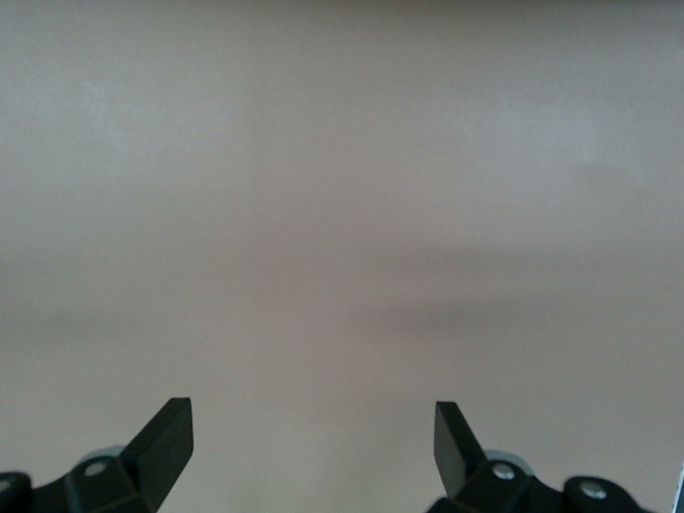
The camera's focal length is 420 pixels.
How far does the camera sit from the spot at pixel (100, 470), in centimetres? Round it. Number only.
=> 11
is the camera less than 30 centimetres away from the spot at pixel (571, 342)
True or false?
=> False.
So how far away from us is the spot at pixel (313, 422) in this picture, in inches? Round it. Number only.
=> 25
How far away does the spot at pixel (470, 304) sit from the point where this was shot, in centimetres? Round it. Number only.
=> 62
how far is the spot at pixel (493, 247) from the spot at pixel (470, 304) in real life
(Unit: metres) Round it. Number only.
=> 0.09
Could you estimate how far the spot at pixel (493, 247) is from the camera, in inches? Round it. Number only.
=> 24
